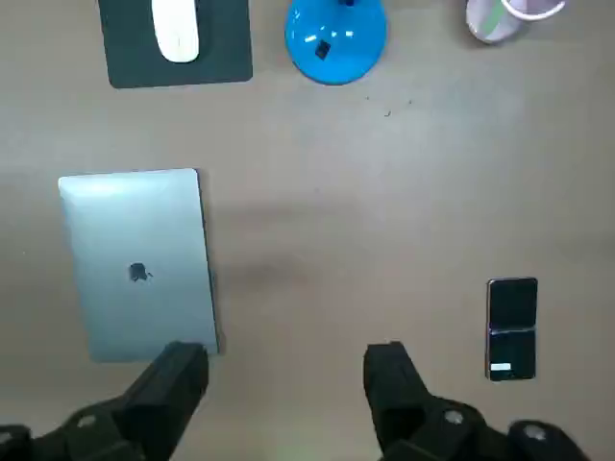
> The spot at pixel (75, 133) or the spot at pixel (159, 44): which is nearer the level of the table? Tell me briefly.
The one that's lower is the spot at pixel (75, 133).
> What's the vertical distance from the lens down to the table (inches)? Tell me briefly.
The camera is 21.7 inches above the table.
